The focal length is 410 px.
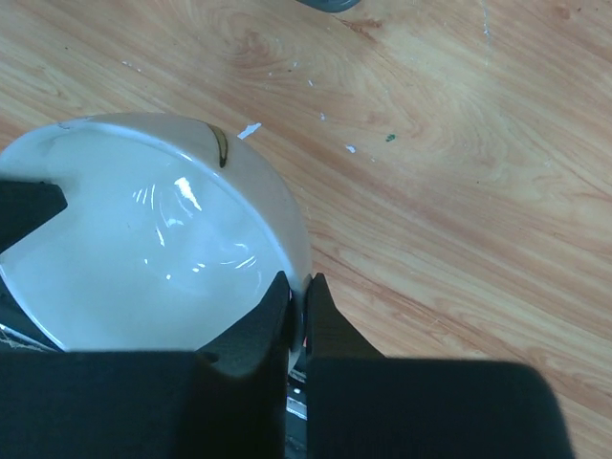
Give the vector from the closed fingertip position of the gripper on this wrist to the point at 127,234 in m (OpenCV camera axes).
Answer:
(-0.074, -0.016, 0.027)

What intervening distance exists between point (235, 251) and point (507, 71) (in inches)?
7.41

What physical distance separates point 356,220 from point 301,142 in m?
0.061

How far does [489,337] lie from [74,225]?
0.258m

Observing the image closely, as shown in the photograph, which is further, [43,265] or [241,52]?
[241,52]

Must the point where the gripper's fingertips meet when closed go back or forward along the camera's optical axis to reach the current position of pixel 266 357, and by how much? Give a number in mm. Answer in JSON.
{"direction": "back", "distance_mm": 75}

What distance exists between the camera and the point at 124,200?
16.9 centimetres

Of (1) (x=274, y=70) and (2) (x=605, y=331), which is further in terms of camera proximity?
(2) (x=605, y=331)

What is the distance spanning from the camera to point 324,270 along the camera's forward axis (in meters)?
0.278

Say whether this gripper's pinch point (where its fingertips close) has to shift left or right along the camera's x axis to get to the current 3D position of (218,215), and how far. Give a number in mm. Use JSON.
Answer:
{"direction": "left", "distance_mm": 36}

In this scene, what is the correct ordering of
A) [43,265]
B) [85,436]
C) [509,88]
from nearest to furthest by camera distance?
[85,436] < [43,265] < [509,88]

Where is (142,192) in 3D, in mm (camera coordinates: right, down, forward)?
(-66, -15, 170)

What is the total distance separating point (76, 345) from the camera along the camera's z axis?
6.49 inches

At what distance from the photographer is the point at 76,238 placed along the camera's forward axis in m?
0.165

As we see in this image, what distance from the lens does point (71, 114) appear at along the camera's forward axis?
268mm

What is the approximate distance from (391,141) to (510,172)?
3.00 inches

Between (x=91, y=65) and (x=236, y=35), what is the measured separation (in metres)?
0.094

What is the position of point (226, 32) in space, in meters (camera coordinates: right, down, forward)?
(-0.047, -0.118, 0.245)

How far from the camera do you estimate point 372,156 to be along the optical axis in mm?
256

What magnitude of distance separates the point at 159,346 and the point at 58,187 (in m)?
0.074

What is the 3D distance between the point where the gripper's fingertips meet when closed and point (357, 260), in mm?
130

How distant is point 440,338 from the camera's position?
0.283 m

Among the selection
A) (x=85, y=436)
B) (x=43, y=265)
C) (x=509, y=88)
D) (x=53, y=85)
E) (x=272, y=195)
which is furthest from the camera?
(x=53, y=85)

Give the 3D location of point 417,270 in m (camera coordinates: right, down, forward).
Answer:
(0.074, 0.027, 0.272)

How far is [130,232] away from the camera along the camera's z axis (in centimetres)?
17.7

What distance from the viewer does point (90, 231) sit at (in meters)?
0.168

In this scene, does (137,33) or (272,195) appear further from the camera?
(137,33)
